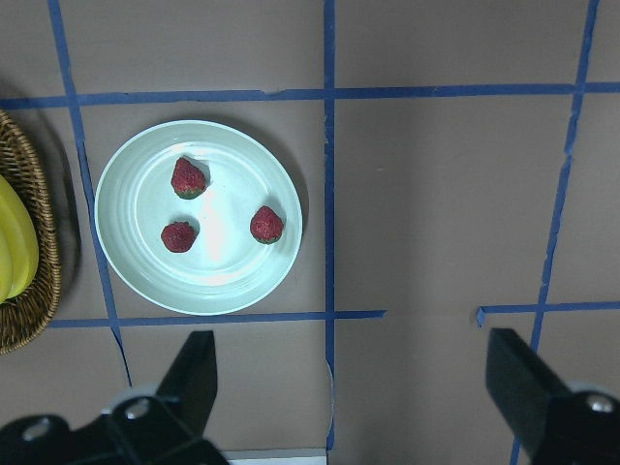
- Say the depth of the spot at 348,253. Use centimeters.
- Approx. 47.9 centimeters
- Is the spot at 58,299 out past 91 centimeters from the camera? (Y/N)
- N
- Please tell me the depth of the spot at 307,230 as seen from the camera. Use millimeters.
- Approx. 469 millimeters
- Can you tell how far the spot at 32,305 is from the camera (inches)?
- Approx. 18.3 inches
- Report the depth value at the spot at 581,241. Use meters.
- Approx. 0.484 meters
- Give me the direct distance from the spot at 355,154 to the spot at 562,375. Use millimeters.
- Approx. 372 millimeters
